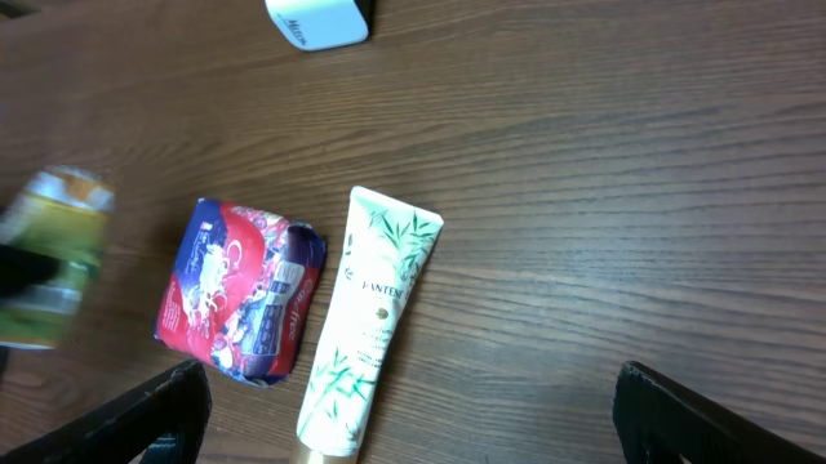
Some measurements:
[INFO] the packet @ (251, 253) lateral side vs the fingertips: Left
[INFO] the packet @ (251, 253) depth value: 13 inches
[INFO] jaw tips to the tube forward along the gripper's pointing direction: 8 inches
